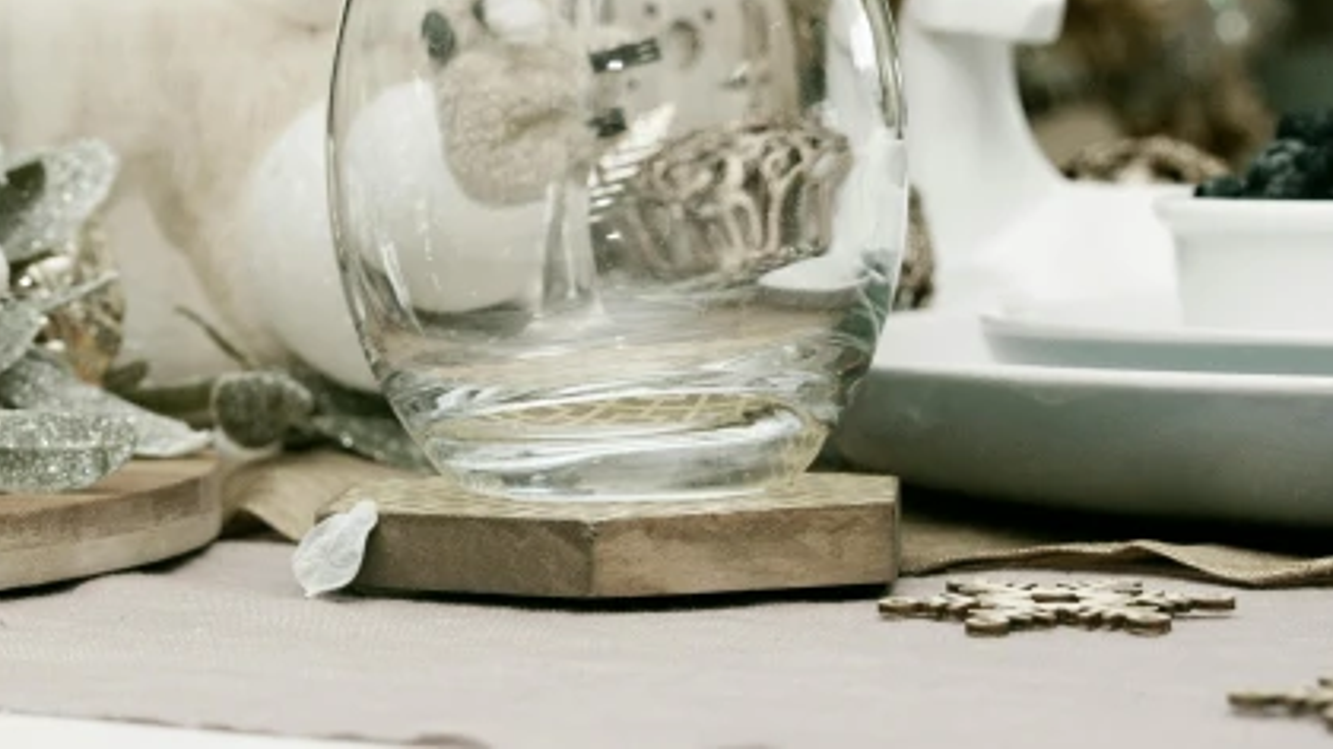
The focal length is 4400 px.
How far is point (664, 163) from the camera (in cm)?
68.3
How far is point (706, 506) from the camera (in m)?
0.680
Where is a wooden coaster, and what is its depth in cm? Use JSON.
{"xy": [626, 544], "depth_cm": 67.2}
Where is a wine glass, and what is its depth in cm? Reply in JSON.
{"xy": [620, 176], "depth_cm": 68.7}
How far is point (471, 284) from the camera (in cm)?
68.9
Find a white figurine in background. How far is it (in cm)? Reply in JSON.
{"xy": [991, 11], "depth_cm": 104.1}
